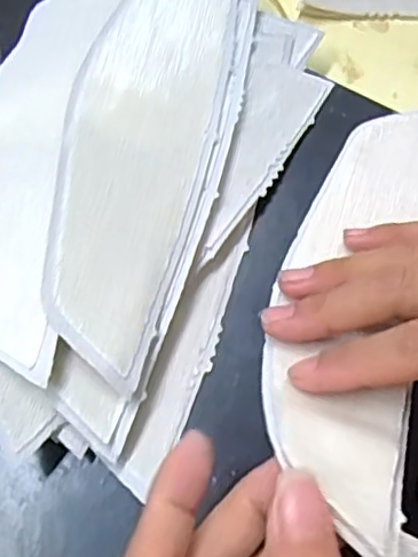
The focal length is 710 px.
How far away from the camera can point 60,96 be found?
265mm

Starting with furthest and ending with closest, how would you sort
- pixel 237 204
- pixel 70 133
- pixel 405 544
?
1. pixel 237 204
2. pixel 70 133
3. pixel 405 544

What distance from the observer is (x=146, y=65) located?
0.913ft

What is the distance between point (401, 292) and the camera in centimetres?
23.7

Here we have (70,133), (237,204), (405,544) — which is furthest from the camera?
(237,204)

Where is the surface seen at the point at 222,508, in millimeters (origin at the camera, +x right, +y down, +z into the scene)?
(4, 69, 220)

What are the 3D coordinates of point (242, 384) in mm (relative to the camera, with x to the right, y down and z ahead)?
(13, 40, 277)

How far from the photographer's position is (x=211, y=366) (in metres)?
0.277

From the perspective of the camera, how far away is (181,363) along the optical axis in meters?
0.273

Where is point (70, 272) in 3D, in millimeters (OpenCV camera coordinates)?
(-48, -2, 244)

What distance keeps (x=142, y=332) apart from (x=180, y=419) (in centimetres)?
3.9

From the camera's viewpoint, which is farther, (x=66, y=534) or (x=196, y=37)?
(x=196, y=37)

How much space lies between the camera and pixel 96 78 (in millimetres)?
267

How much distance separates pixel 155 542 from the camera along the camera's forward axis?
0.651 ft

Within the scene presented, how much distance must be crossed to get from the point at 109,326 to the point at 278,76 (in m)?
0.137

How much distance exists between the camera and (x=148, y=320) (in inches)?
10.08

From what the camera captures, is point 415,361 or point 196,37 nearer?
point 415,361

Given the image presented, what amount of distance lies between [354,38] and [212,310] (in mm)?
169

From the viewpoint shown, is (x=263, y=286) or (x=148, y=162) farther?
(x=263, y=286)

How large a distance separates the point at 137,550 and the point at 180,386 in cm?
8.1

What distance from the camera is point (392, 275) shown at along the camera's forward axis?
0.246m

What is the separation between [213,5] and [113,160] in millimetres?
95

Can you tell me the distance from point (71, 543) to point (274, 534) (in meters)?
0.096
